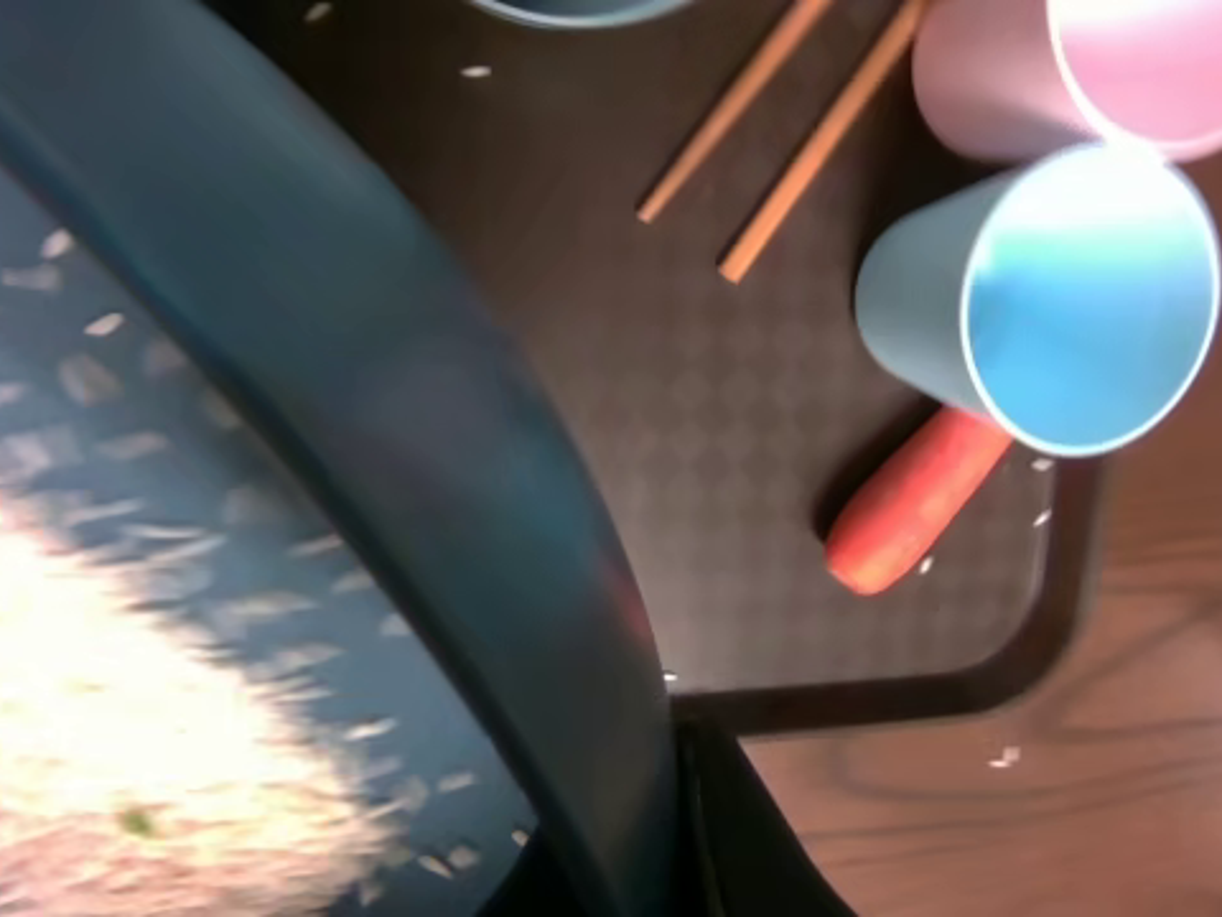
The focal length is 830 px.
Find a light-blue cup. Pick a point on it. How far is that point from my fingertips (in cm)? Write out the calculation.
Where the fingertips would meet: pixel (652, 753), depth: about 9.5 cm
Light-blue cup: pixel (1042, 281), depth: about 25.9 cm
Forward = object depth - fingertip depth = 25.9 - 9.5 = 16.4 cm
Right of the fingertips: about 12.1 cm
Down from the fingertips: about -9.0 cm
Distance = sqrt(forward^2 + right^2 + down^2) = sqrt(16.4^2 + 12.1^2 + (-9.0)^2) = 22.3 cm
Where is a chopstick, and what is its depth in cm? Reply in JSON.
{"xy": [894, 39], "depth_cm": 26.2}
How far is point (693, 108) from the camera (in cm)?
25.5
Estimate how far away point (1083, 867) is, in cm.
36.4
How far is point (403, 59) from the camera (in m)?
0.23
